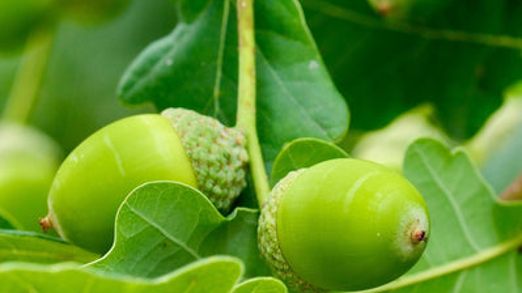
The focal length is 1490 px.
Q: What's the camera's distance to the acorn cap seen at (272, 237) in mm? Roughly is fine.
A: 163 millimetres
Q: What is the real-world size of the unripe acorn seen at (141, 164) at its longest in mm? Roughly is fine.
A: 23 millimetres
